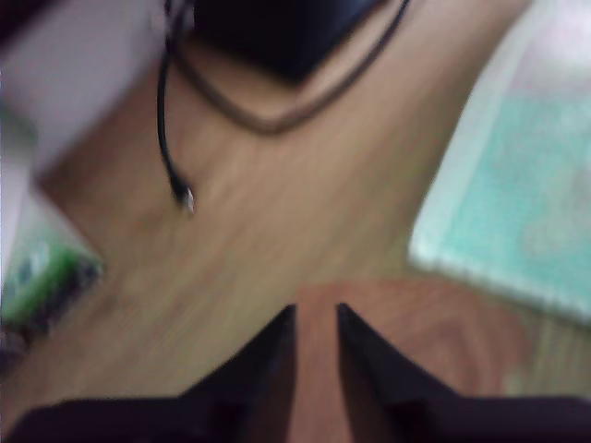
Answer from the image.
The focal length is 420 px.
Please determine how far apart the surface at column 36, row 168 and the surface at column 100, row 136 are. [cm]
5 cm
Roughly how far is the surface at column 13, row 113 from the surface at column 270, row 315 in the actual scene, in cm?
25 cm
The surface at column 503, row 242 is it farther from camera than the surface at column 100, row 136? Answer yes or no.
no
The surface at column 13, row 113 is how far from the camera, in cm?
30 cm
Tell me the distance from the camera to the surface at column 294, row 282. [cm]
21 cm
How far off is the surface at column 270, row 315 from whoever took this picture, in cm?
20 cm
